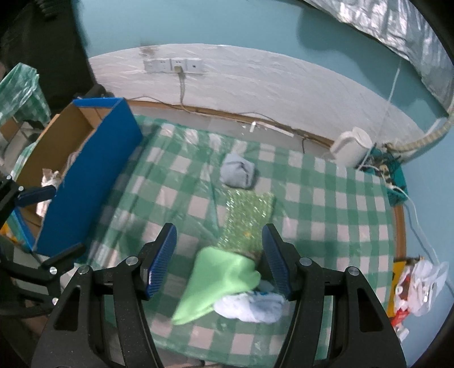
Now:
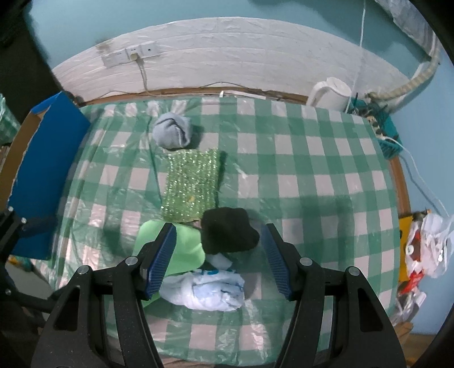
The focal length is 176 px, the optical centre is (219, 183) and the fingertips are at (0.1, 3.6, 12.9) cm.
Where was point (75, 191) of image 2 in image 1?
[128, 205]
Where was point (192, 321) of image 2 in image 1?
[235, 330]
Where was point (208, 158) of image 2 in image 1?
[263, 202]
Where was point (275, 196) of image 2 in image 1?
[308, 239]
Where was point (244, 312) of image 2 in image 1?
[275, 324]
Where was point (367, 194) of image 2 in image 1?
[373, 243]
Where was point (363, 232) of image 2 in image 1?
[365, 272]
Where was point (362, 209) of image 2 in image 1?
[367, 254]
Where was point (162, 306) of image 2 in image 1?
[211, 318]
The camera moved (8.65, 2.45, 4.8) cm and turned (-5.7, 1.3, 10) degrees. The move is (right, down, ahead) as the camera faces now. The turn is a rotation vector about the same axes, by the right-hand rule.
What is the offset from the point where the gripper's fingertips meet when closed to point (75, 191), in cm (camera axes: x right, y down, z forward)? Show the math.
Same point in image 1: (128, 205)
Lens distortion: too large to triangulate
Estimated depth: about 22.1 cm
Right of the camera: about -24.2 cm
Down from the camera: about 1.4 cm
Offset = (right, down, depth) - fingertips = (-24.2, 1.4, 22.1) - (0.1, 3.6, 12.9) = (-24.3, -2.2, 9.2) cm
Is that point where the fingertips would close? no
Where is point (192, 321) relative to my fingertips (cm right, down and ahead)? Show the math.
Same point in image 1: (235, 330)
Lens distortion: too large to triangulate
Estimated depth: about 15.9 cm
Right of the camera: about -3.2 cm
Down from the camera: about 16.4 cm
Offset = (right, down, depth) - fingertips = (-3.2, 16.4, 15.9) - (0.1, 3.6, 12.9) = (-3.3, 12.8, 3.0) cm
Is that point where the fingertips would close? no
